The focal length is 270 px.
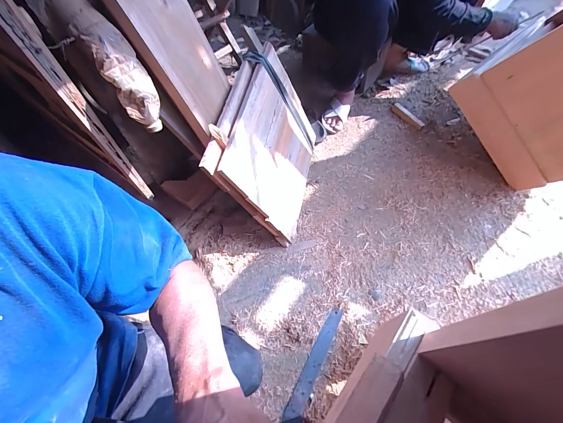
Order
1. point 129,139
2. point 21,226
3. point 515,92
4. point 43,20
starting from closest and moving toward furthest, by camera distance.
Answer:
1. point 21,226
2. point 43,20
3. point 129,139
4. point 515,92

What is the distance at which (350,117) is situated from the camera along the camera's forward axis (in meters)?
1.122

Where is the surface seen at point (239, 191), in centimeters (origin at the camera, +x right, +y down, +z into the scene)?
(-9.6, -4.7, 61.1)

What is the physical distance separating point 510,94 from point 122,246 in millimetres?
1048

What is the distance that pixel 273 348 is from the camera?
0.707m

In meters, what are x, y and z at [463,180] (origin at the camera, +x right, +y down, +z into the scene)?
(0.645, -0.108, 0.953)

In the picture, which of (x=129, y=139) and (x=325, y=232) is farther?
(x=325, y=232)

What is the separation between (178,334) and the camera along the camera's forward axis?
278 millimetres

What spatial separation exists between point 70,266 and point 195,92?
19.11 inches

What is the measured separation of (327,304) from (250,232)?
32.3 cm

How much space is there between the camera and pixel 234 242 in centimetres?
84.8

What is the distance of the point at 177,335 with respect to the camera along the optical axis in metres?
0.277

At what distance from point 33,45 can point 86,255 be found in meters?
0.389

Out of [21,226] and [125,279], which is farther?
[125,279]

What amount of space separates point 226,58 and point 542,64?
1492 millimetres

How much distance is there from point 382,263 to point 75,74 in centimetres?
88.4

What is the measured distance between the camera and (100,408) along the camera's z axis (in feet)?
1.323

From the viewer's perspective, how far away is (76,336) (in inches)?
10.69

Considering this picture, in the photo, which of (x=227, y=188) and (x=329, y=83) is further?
(x=329, y=83)

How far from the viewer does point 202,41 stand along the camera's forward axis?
0.643 m

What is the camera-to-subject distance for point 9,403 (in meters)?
0.214

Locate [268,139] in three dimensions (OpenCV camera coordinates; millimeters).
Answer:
(-34, -193, 713)

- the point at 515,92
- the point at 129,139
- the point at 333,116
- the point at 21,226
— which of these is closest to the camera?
the point at 21,226
